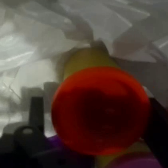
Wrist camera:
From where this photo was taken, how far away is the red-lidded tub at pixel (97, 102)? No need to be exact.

about 15 centimetres

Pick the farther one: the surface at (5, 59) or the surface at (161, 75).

the surface at (161, 75)

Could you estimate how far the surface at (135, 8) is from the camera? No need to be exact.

about 13 centimetres

